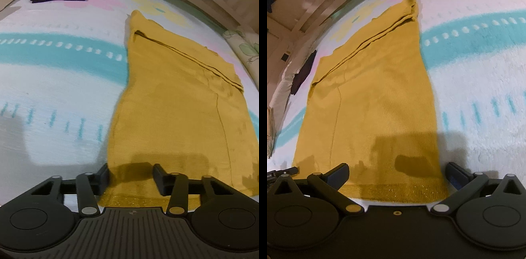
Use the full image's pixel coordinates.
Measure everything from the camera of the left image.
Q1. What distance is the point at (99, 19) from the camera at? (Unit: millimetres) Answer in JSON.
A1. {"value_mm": 266}

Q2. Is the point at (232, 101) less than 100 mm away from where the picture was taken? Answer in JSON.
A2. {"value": false}

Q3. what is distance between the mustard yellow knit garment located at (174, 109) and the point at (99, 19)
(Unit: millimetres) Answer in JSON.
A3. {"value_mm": 265}

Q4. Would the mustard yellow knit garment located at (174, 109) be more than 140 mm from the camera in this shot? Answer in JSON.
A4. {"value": true}

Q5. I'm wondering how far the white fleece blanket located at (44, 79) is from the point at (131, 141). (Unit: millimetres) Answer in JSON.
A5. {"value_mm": 130}

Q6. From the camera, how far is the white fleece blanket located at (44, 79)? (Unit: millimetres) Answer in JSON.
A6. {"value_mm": 155}

